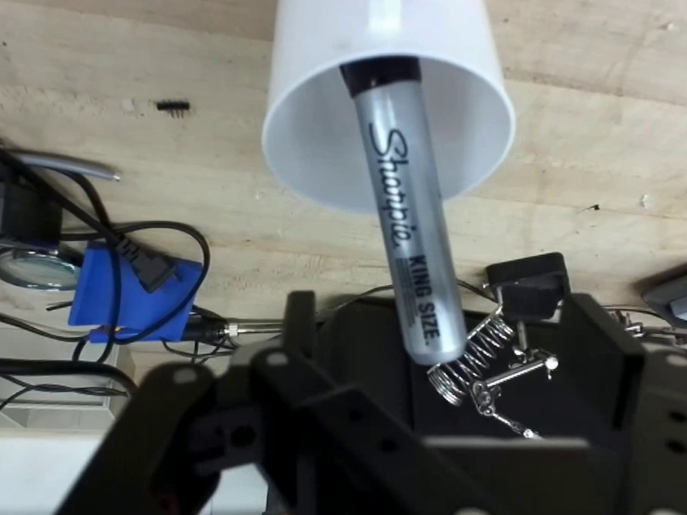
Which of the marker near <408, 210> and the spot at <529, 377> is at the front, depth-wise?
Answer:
The marker near <408, 210> is the nearer one.
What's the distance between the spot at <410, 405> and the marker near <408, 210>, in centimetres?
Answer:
About 29.8 centimetres, straight-line.
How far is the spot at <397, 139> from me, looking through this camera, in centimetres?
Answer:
About 15.2 centimetres.
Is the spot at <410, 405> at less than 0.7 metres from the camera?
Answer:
yes
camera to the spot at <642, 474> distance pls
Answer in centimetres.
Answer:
Looks like 8.0 centimetres.
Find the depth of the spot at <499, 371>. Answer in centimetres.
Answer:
Roughly 43.8 centimetres from the viewpoint.
